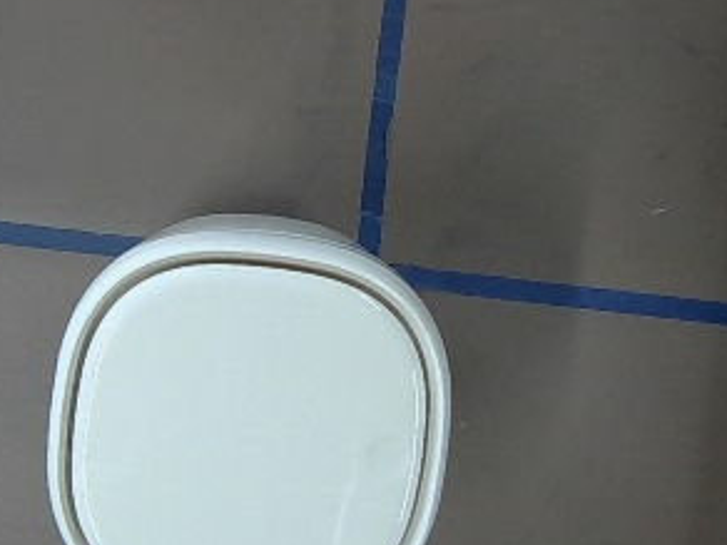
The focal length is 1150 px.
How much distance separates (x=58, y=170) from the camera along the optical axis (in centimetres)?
49.7

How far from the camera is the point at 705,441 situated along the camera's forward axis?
540 millimetres

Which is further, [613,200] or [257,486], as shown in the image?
[613,200]

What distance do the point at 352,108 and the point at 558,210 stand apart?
10.3 centimetres

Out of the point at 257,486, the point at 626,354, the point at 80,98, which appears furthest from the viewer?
the point at 626,354

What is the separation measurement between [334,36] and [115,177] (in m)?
0.12

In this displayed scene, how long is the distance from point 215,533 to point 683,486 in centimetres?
24.9

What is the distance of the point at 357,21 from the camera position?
1.636 ft

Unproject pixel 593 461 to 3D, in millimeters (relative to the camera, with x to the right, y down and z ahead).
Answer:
(103, 85, 537)

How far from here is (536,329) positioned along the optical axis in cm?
52.6

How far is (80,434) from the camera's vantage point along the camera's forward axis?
1.239 ft

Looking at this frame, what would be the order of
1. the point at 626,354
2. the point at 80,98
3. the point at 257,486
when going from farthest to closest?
the point at 626,354, the point at 80,98, the point at 257,486

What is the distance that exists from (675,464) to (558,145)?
15.5cm

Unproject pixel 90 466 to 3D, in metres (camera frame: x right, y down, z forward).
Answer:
(-0.090, 0.064, 0.379)

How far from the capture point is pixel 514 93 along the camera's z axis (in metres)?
0.51

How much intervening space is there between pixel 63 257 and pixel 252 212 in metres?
0.09

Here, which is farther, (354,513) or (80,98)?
(80,98)

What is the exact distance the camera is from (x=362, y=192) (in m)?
0.51

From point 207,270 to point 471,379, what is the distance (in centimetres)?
18.8

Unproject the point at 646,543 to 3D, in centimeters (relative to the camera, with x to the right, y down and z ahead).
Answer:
(12.8, 12.3, 54.4)

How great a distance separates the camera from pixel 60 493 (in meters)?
0.38

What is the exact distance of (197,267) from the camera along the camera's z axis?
374 millimetres
